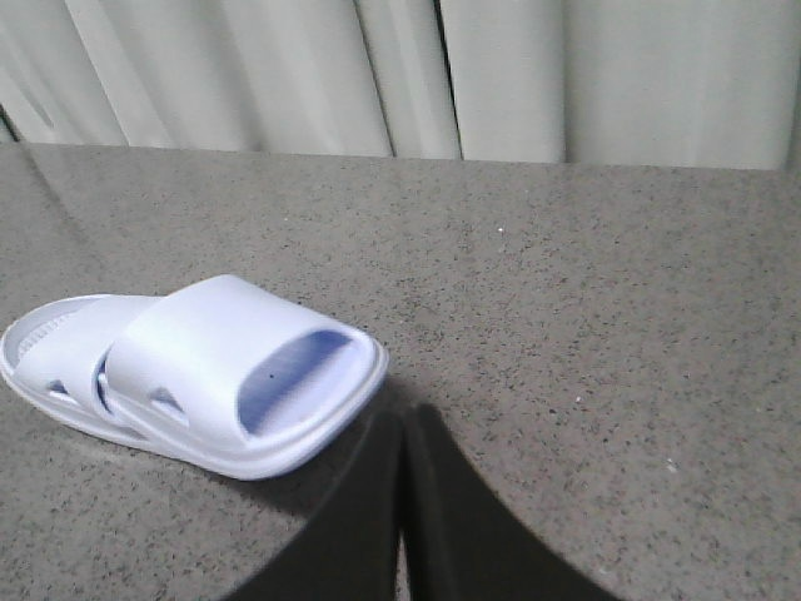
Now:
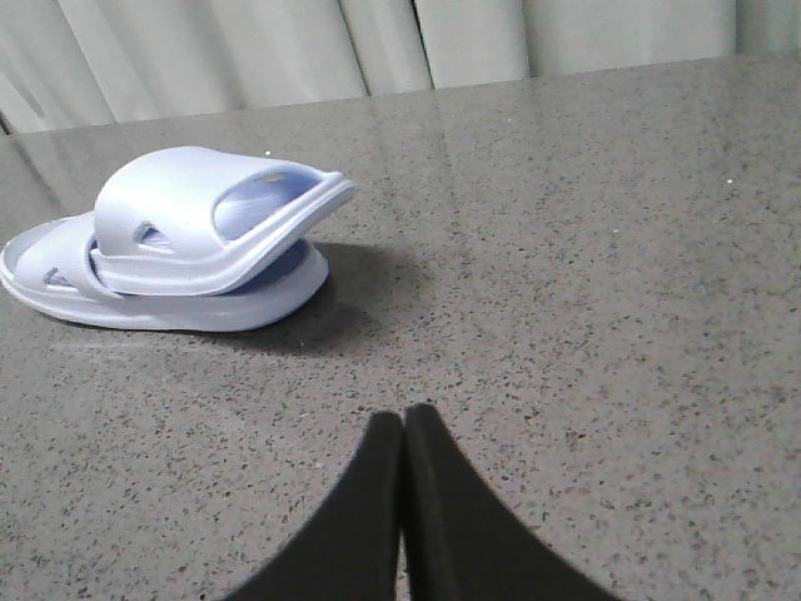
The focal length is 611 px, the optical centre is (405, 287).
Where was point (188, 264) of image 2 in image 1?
[203, 440]
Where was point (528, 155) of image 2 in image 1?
[561, 275]
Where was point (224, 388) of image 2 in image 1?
[230, 551]
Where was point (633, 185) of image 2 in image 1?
[673, 342]
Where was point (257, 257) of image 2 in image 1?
[278, 456]
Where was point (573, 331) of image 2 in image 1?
[607, 544]
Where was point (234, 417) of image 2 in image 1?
hidden
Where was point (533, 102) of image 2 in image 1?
[568, 198]
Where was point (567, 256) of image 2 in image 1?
[601, 430]
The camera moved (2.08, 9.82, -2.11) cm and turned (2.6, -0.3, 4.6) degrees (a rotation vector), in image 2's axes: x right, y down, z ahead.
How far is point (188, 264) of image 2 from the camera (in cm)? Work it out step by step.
Match in image 1: (203, 440)
Lens distortion: small
Without the rotation = (203, 440) rotated by (-2.6, 0.3, -4.6) degrees = (218, 485)
Disparity in y = 485 - 264 = 221 px
Pixels from centre = 485 - 287 = 198 px
Depth = (focal length × move down - pixels from centre × move ahead) / disparity = (611 × 9.82 - 198 × (-2.11)) / 221 = (6000.02 - (-417.78)) / 221 = 6417.8 / 221 = 29.0 cm
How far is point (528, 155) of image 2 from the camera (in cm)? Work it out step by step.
Match in image 1: (561, 275)
Lens distortion: small
Without the rotation = (561, 275) rotated by (-2.6, 0.3, -4.6) degrees = (564, 290)
Disparity in y = 290 - 155 = 135 px
Pixels from centre = 290 - 287 = 3 px
Depth = (focal length × move down - pixels from centre × move ahead) / disparity = (611 × 9.82 - 3 × (-2.11)) / 135 = (6000.02 - (-6.33)) / 135 = 6006.35 / 135 = 44.5 cm
